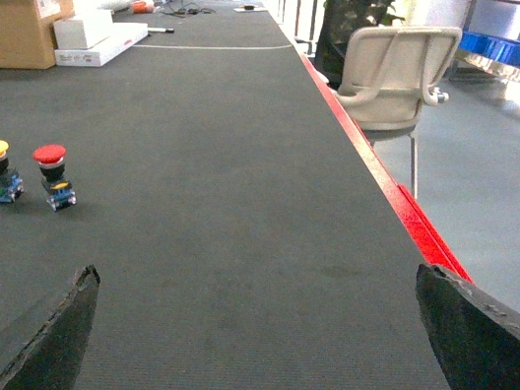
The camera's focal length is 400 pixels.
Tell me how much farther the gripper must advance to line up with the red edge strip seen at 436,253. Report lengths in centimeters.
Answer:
around 28.3 cm
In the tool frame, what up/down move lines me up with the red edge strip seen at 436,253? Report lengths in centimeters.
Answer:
down 21.5 cm
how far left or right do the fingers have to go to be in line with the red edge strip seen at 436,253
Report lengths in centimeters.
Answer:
right 23.5 cm
